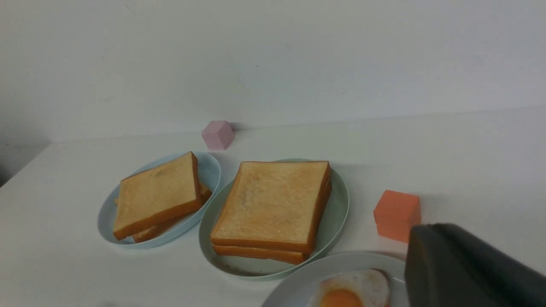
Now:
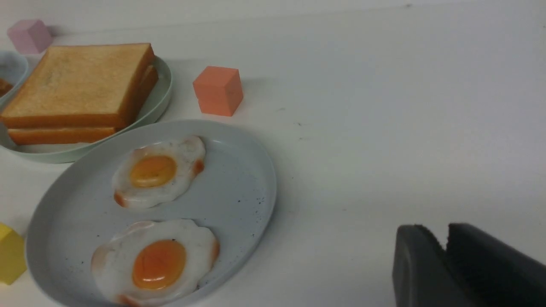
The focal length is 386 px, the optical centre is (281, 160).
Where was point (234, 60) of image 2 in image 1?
[405, 168]
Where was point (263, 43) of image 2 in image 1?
[435, 146]
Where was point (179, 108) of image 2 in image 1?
[355, 225]
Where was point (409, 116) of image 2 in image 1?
out of view
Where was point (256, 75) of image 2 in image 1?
[431, 190]
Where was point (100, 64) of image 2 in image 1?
[285, 184]
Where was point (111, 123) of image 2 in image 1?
[300, 250]
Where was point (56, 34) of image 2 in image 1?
[237, 129]
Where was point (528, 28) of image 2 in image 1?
out of view
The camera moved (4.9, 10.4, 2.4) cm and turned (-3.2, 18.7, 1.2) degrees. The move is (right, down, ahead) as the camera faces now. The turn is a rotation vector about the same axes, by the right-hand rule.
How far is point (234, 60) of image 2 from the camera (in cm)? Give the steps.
Match in image 1: (405, 168)
Lens distortion: small
Without the rotation = (405, 168) rotated by (3.2, -18.7, -1.2) degrees = (275, 145)
Shift in y = 145 - 60 = 85 px
Pixels from centre = 145 - 160 = -15 px
Depth = (focal length * move down - pixels from centre * move ahead) / shift = (386 * 10.4 - (-15) * 2.4) / 85 = (4014.4 - (-36)) / 85 = 4050.4 / 85 = 47.7 cm
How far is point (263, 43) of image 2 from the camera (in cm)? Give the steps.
Match in image 1: (435, 146)
Lens distortion: small
Without the rotation = (435, 146) rotated by (3.2, -18.7, -1.2) degrees = (301, 124)
Shift in y = 124 - 43 = 81 px
Pixels from centre = 124 - 160 = -36 px
Depth = (focal length * move down - pixels from centre * move ahead) / shift = (386 * 10.4 - (-36) * 2.4) / 81 = (4014.4 - (-86.4)) / 81 = 4100.8 / 81 = 50.6 cm
